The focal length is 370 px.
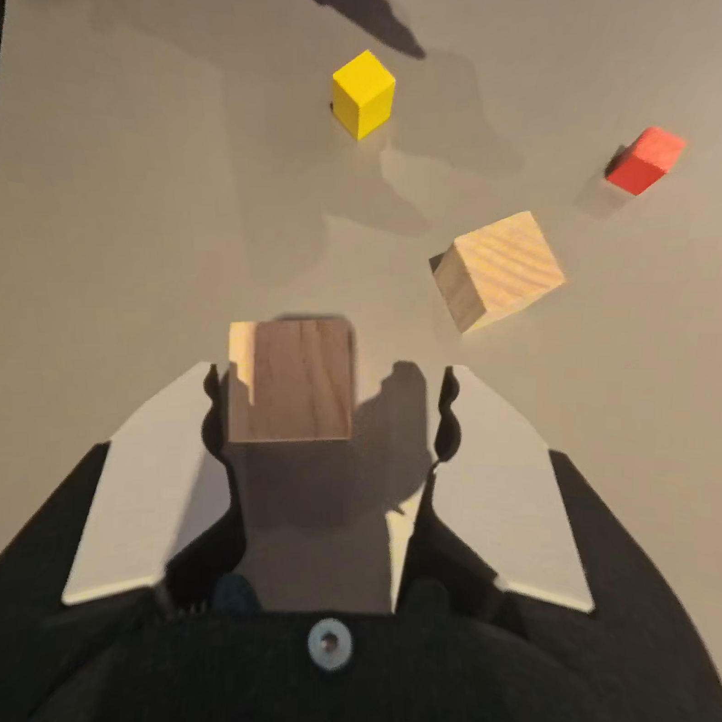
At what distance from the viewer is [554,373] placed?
0.689ft

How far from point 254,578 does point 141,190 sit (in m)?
0.233

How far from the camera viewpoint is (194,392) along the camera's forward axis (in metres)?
0.101

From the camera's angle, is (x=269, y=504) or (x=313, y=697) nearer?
(x=313, y=697)

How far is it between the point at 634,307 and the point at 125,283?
290 millimetres

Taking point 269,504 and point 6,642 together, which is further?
point 269,504

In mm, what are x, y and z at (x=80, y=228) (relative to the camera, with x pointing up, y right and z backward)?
(77, -169, -214)

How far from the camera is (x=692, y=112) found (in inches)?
9.83

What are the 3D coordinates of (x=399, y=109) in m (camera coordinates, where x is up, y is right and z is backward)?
(0.151, 0.022, -0.241)

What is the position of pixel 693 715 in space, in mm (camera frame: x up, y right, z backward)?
(-45, 42, -46)

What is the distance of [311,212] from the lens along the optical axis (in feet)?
0.734

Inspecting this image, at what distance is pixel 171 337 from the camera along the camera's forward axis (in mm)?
203

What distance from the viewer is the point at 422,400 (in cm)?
20.3

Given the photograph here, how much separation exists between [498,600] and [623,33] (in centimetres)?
34.1

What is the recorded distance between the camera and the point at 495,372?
20.9cm

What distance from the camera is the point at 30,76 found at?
234mm

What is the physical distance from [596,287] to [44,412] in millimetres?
317

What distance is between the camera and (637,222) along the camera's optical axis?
23.2 centimetres

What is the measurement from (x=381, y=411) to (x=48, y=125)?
0.893 feet

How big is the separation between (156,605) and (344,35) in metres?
0.313
